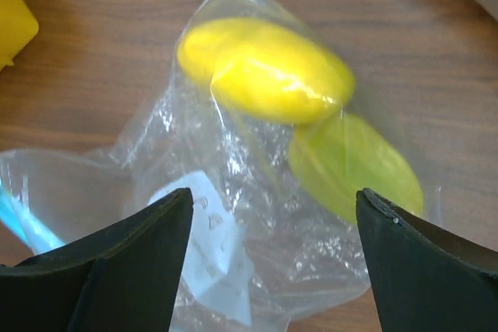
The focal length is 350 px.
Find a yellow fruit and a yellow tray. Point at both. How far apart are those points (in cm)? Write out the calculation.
Yellow fruit: pixel (261, 69), depth ≈ 18.4 cm
Yellow tray: pixel (10, 23), depth ≈ 26.3 cm
Difference in the image plane ≈ 20.2 cm
Depth difference = 26.3 - 18.4 = 7.9 cm
Straight-line distance = sqrt(difference in the image plane^2 + depth difference^2) = sqrt(20.2^2 + 7.9^2) = 21.7 cm
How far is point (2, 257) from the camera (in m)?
0.325
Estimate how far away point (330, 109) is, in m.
0.193
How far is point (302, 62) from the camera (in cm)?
18.7
